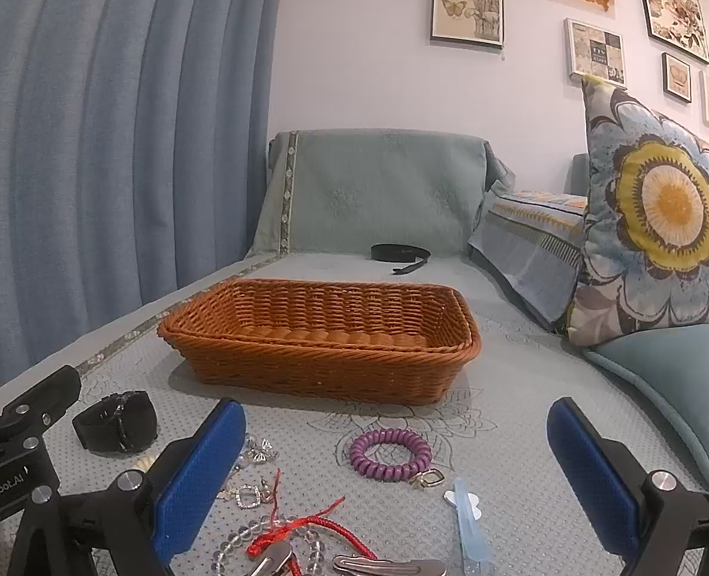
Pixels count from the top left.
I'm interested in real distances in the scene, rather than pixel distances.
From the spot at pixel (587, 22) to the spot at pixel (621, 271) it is 1.531m.
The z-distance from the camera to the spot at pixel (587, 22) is 1.071m.
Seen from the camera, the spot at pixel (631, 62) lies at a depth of 1.081m.
